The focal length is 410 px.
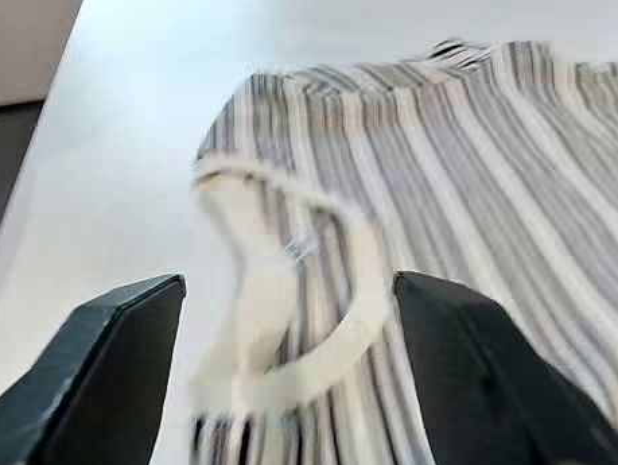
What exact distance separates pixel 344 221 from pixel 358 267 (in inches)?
1.28

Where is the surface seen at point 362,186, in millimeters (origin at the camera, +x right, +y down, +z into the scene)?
(32, -27, 248)

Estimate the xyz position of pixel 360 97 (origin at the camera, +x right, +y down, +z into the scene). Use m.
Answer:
(0.037, -0.096, 0.303)

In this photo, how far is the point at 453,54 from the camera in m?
0.344

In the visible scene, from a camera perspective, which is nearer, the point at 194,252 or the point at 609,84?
the point at 194,252

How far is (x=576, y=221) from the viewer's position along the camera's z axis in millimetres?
222

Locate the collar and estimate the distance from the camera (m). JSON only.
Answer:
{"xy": [361, 276], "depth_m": 0.201}

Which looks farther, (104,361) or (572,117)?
(572,117)

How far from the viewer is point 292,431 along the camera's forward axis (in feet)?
0.518

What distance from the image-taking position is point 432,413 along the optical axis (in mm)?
79

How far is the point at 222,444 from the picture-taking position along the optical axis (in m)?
0.155

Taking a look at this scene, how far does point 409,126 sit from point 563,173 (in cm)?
9.7

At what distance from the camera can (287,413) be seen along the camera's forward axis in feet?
0.533

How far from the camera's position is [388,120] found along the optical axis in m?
0.290

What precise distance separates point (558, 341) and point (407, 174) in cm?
12.2

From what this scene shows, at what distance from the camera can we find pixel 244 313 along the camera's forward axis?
19.2 cm

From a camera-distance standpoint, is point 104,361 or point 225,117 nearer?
point 104,361

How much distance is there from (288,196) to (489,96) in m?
0.170
